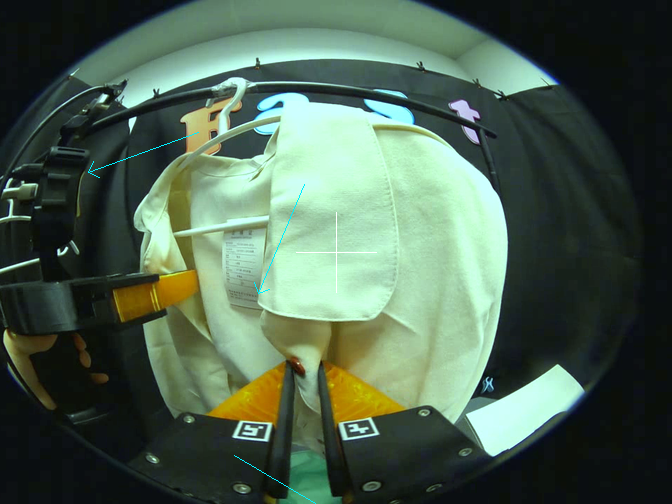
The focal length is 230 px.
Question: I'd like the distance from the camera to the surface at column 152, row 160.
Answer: 0.680 meters

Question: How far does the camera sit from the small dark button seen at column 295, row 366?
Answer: 0.129 meters

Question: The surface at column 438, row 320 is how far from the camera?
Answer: 0.124 meters

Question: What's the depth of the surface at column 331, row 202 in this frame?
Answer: 0.131 meters

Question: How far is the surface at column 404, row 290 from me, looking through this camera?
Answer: 0.136 meters

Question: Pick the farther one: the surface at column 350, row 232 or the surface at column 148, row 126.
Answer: the surface at column 148, row 126

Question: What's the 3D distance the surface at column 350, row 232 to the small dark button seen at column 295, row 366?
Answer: 0.105 meters

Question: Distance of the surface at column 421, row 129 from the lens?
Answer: 0.125 meters

